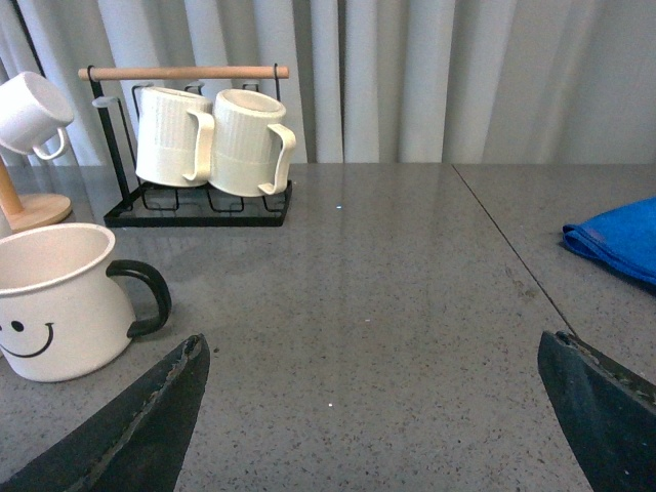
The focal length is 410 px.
To center on the cup at (67, 312), the arm must translate left.
Along the gripper's pointing direction, the cup at (67, 312) lies ahead of the fingertips by 133mm.
Relative to the camera, the blue cloth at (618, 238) sits at a depth of 425mm.
